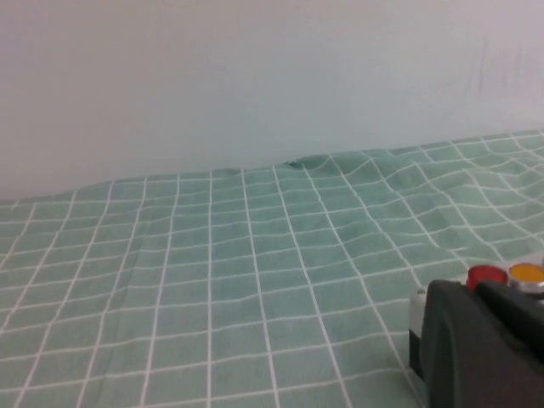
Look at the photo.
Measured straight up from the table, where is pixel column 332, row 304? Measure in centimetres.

It's 0.0 cm up.

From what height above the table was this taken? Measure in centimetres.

It's 27.5 cm up.

